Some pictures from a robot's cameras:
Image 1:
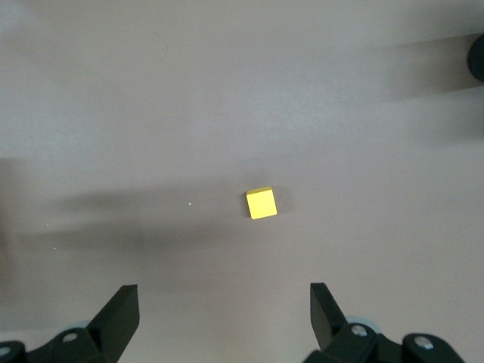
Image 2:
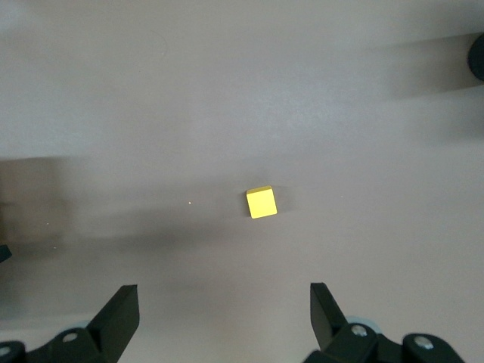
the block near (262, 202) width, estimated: 53 millimeters
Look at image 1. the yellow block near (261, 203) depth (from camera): 553 millimeters
